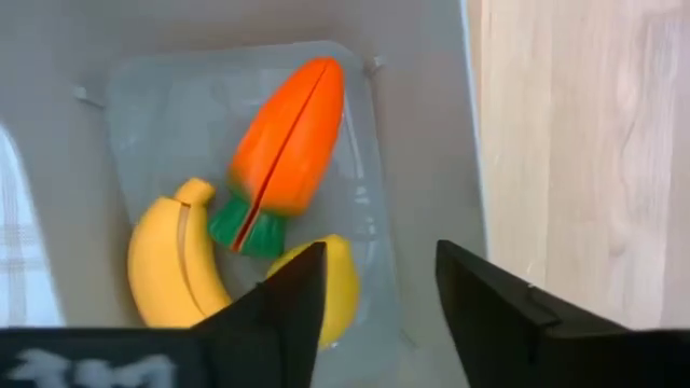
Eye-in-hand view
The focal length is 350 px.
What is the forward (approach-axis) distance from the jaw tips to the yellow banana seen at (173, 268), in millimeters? Roughly 13 mm.
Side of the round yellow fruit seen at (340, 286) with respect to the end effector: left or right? Left for the round yellow fruit seen at (340, 286).
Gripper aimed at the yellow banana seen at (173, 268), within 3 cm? No
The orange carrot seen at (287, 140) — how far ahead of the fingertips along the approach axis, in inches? 1.3 in or so.
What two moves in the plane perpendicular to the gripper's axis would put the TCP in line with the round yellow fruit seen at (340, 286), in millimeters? Move the gripper 13 mm left and 26 mm down.
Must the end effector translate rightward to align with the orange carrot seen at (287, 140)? No
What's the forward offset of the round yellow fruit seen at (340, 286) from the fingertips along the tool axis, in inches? Around 0.8 in forward.
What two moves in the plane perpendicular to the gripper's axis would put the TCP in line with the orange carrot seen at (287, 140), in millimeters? The in-plane displacement from the gripper axis to the orange carrot seen at (287, 140) amounts to 33 mm left and 29 mm up.
